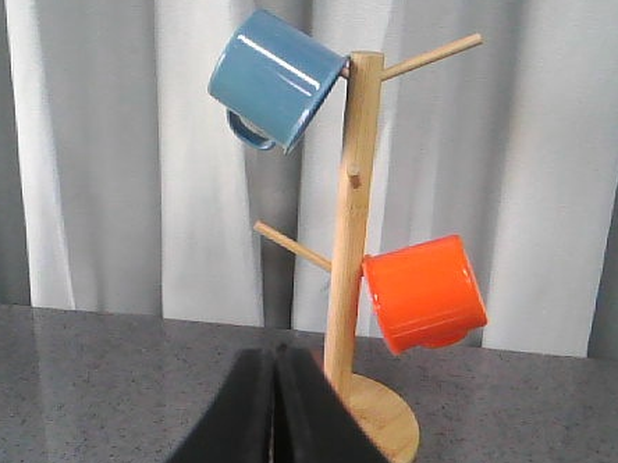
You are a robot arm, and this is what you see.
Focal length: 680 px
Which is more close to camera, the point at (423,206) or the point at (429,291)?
the point at (429,291)
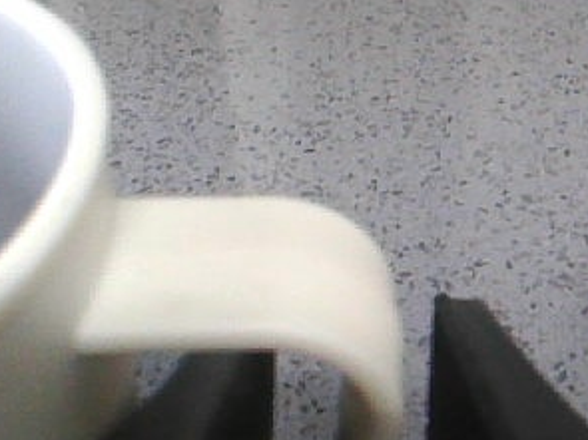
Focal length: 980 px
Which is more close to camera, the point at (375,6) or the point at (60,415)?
the point at (60,415)
